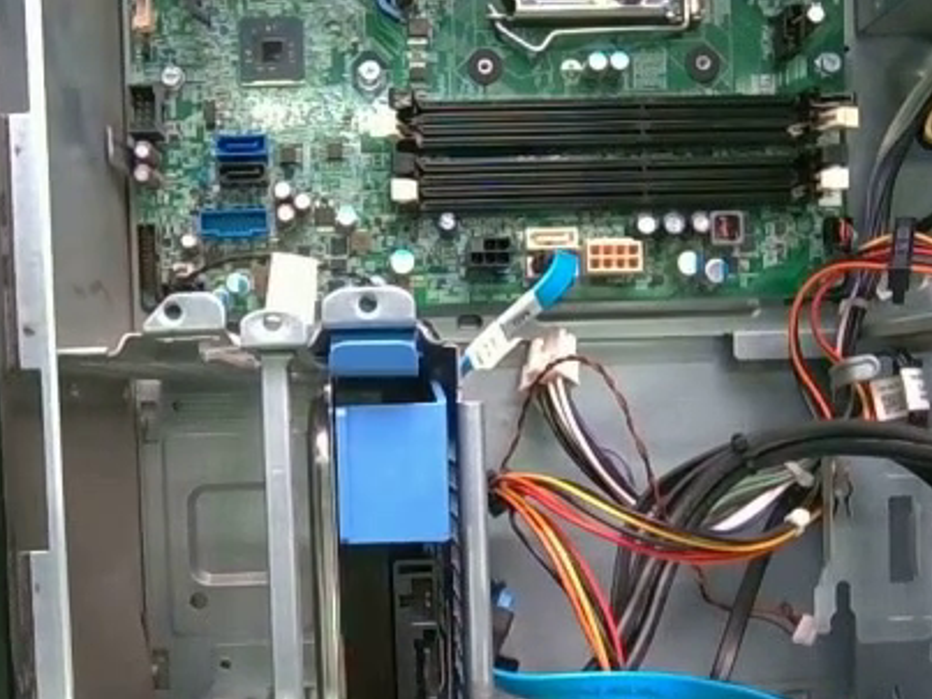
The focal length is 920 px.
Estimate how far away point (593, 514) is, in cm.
26.4
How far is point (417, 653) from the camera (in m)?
0.181
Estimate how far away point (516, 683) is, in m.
0.230
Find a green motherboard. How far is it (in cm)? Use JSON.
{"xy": [424, 79], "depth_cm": 31.2}
